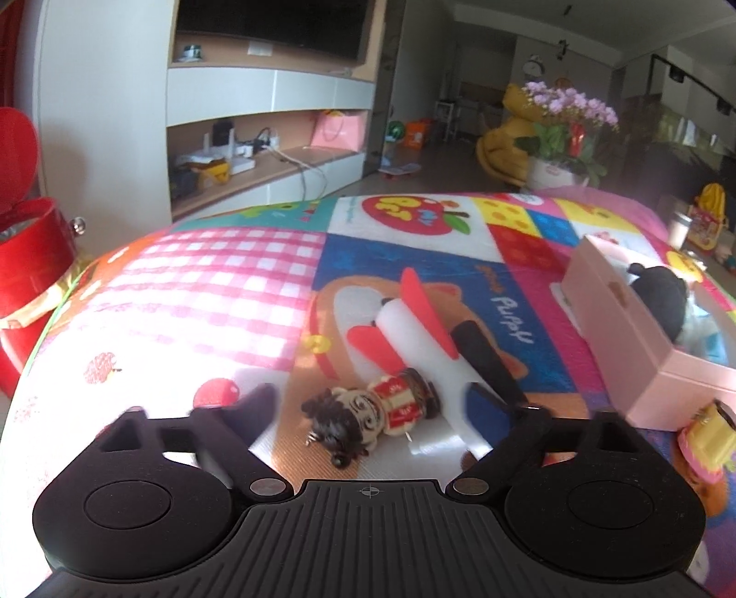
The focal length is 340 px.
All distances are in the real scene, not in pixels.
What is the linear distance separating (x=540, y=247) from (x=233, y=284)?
37.4 centimetres

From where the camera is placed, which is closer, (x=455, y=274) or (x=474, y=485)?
(x=474, y=485)

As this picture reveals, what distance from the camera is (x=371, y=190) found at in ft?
7.273

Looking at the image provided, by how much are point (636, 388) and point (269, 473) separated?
0.734 ft

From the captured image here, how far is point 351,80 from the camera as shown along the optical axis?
174.4 cm

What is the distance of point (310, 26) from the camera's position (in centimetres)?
132.0

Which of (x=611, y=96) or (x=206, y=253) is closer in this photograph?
(x=206, y=253)

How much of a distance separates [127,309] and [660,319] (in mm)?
430

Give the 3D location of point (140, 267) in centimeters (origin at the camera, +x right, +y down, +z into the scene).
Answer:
(-21.0, -3.3, 26.7)

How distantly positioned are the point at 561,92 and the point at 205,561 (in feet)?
4.812

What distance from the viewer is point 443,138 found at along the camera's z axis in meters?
4.757

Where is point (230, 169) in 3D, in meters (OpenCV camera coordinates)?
(-0.604, -0.582, 1.338)

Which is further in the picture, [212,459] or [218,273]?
[218,273]

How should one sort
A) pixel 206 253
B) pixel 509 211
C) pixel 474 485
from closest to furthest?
pixel 474 485, pixel 206 253, pixel 509 211

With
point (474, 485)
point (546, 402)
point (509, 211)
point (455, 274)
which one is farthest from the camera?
point (509, 211)

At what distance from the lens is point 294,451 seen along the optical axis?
153 mm

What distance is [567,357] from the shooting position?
23.6cm

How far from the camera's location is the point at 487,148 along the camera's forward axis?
5.822ft

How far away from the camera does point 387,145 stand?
109.54 inches

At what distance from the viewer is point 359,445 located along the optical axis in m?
0.143

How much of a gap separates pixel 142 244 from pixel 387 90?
2.556 metres

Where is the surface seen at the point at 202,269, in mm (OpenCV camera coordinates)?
(-139, -29, 263)

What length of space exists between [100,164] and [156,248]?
689 millimetres
